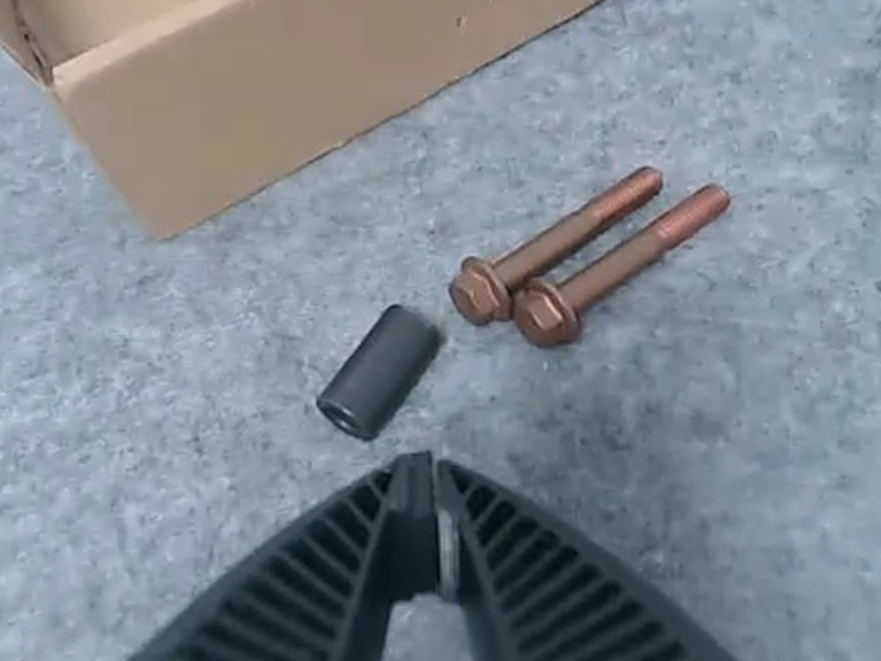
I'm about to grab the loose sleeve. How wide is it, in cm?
1.7 cm
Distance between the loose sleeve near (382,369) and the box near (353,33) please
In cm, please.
10.5 cm
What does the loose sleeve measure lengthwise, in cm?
3.7 cm
